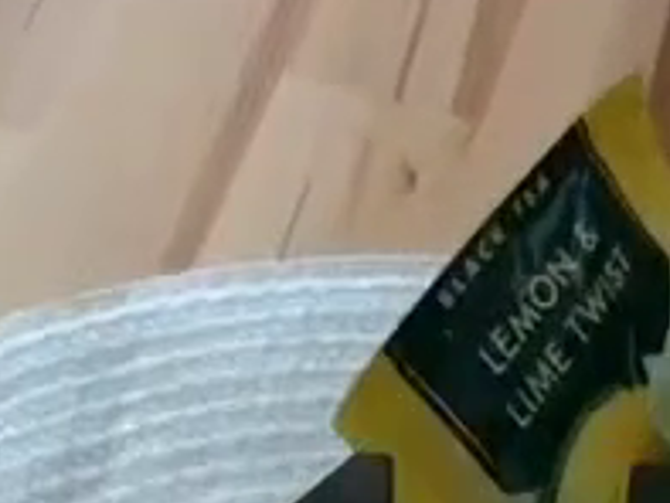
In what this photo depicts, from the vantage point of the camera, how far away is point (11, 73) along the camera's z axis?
0.809 ft

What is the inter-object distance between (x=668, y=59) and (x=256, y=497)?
0.335 ft

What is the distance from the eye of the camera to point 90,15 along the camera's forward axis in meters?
0.25

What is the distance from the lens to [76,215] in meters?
0.23

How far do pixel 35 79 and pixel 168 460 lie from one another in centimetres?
9.3

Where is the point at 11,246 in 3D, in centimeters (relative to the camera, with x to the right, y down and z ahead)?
(-6.4, -0.1, 22.7)

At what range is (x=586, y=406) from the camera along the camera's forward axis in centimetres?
12.3

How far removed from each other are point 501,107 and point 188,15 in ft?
0.24

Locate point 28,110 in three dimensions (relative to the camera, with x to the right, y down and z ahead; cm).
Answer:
(-6.4, -2.9, 24.1)

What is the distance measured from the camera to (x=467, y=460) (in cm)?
11.9

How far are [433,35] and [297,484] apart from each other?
0.10 metres

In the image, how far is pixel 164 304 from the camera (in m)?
0.21

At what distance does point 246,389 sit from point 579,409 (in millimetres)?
93

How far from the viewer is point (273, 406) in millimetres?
202

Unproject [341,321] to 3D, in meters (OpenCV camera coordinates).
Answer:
(0.002, 0.013, 0.209)

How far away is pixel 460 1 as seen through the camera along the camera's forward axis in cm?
24.1

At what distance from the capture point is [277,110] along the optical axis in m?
0.23
